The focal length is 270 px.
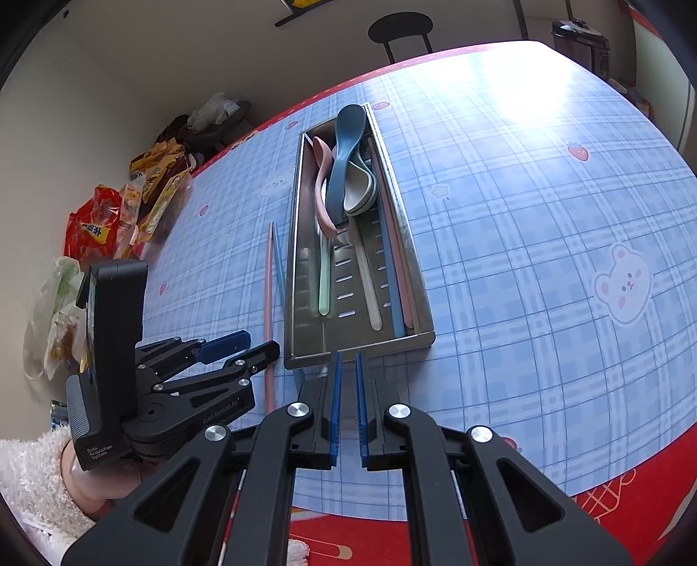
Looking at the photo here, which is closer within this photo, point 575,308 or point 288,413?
point 288,413

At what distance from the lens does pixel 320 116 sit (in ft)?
1.255

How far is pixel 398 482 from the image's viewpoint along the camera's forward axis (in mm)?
141

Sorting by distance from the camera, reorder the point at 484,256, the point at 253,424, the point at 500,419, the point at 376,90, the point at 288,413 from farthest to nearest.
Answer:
the point at 376,90 → the point at 253,424 → the point at 484,256 → the point at 500,419 → the point at 288,413

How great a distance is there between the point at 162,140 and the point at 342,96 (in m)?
0.980

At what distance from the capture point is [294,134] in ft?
1.297

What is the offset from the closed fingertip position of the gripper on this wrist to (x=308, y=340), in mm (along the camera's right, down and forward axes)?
(-29, 0, 61)

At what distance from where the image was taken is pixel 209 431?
6.2 centimetres

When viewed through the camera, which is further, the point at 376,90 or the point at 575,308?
the point at 376,90

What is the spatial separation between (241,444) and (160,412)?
8.1 cm

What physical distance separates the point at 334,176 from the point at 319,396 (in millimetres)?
216

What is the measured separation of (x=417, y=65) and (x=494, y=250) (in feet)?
1.354

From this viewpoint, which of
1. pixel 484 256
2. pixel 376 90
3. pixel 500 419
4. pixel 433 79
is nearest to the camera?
pixel 500 419

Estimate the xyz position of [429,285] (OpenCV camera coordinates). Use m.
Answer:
(0.060, -0.003, 0.189)

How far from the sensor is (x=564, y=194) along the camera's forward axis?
0.160m

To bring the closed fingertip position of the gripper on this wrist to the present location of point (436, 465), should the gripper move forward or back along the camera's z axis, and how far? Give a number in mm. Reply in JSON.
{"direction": "back", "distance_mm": 78}

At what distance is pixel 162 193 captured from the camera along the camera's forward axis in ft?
1.736

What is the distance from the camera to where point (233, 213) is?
366 mm

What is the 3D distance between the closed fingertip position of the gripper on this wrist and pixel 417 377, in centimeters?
6.3

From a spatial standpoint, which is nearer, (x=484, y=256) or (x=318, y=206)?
(x=484, y=256)

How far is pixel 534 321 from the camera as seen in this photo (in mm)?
143

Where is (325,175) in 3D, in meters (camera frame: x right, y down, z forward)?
(-0.022, -0.118, 0.259)

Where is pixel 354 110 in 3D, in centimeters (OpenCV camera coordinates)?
(0.9, -20.1, 25.2)

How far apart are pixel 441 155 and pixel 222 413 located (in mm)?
284

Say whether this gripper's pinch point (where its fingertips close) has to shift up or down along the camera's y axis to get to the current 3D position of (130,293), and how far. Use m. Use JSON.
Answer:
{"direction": "up", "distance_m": 0.035}

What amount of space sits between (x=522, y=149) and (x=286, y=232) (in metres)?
0.265

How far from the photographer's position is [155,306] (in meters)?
0.387
